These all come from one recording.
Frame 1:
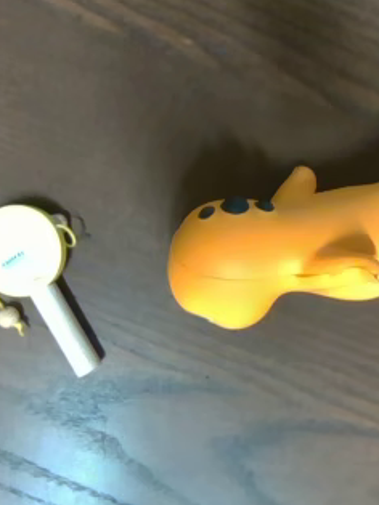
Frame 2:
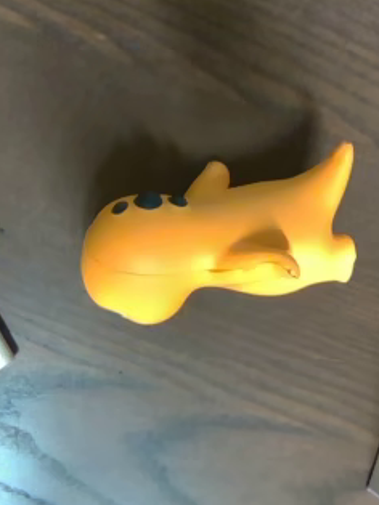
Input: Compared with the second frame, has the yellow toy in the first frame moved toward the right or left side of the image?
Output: right
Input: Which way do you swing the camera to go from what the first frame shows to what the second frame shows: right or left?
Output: right
